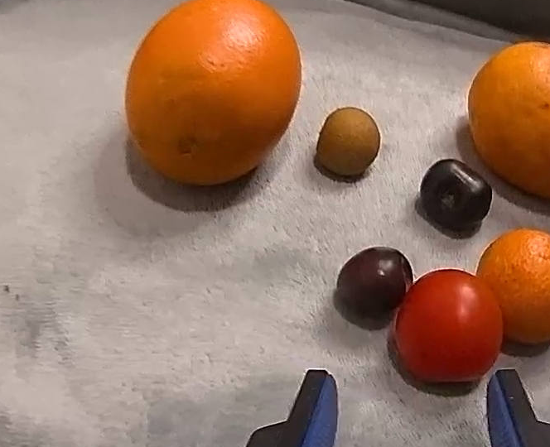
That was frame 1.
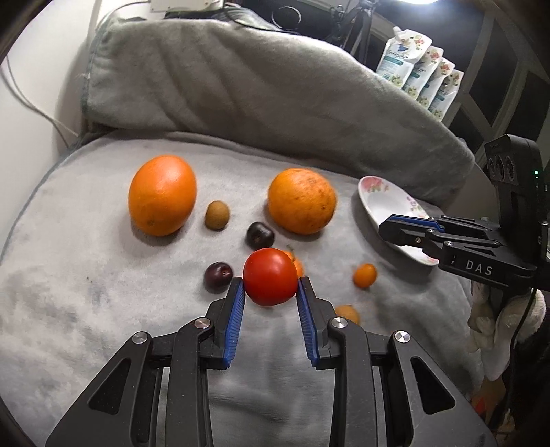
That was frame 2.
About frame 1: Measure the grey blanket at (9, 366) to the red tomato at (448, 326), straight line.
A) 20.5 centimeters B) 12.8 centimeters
B
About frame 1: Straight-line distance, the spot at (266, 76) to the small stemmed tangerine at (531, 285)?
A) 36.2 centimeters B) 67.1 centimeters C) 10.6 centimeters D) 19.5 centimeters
C
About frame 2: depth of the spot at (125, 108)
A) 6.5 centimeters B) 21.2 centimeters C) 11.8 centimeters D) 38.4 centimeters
B
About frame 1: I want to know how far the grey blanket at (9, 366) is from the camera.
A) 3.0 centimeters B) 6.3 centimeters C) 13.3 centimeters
C
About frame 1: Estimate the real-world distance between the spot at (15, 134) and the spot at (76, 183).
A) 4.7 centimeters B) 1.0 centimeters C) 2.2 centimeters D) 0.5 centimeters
A
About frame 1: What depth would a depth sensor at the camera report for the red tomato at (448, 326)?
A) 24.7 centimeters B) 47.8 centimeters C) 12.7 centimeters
C
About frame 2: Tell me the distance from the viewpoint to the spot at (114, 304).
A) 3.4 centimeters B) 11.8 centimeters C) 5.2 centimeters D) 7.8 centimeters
B
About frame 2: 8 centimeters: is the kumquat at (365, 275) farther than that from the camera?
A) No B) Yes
B
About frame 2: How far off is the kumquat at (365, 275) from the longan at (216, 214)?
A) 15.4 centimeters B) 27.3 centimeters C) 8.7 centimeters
A
